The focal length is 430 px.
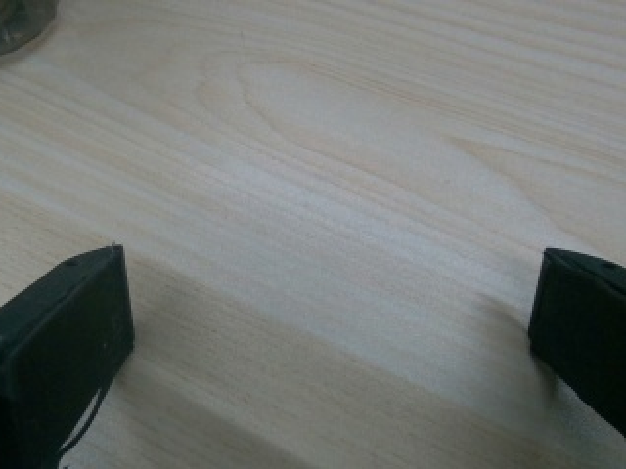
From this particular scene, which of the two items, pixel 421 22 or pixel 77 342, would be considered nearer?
pixel 77 342

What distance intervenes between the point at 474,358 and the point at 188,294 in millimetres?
67

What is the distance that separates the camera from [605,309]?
0.239ft

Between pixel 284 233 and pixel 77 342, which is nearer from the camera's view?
pixel 77 342

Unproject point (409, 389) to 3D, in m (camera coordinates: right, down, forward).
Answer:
(0.021, 0.034, 0.093)

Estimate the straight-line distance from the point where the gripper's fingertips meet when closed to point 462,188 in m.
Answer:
0.044

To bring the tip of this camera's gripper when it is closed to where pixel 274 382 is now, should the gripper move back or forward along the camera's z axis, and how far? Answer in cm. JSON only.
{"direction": "back", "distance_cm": 2.1}

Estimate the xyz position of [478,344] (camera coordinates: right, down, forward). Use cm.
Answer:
(3.7, 2.5, 9.8)

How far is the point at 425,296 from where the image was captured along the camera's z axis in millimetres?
103

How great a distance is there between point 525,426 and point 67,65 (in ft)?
0.534

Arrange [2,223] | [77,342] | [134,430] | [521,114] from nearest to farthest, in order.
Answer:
[77,342]
[134,430]
[2,223]
[521,114]

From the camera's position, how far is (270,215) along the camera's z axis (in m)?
0.111

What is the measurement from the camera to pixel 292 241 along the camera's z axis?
0.354 ft

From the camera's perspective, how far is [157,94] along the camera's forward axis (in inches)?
5.08

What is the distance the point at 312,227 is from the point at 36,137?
86 millimetres

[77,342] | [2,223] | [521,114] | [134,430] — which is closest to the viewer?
[77,342]

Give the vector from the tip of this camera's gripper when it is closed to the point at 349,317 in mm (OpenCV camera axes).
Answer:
(6, 11, -13)

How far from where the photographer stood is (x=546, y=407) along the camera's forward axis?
3.65 inches

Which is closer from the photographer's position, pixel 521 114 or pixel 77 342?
pixel 77 342

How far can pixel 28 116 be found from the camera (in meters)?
0.123

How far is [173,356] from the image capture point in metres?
0.093

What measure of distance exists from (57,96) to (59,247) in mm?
54

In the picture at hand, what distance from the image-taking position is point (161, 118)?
0.125m

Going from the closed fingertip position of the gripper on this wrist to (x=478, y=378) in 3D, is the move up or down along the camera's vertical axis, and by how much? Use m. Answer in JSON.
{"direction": "down", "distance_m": 0.023}

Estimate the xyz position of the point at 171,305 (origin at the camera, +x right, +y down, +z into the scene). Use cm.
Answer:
(-3.4, 1.7, 9.8)

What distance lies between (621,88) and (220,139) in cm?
12.7
